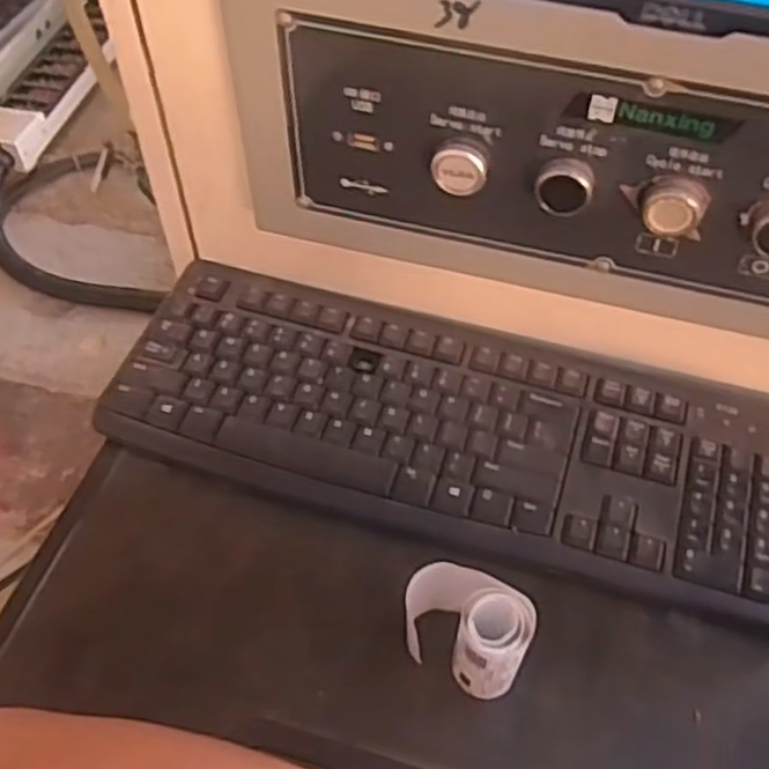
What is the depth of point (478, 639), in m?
0.412
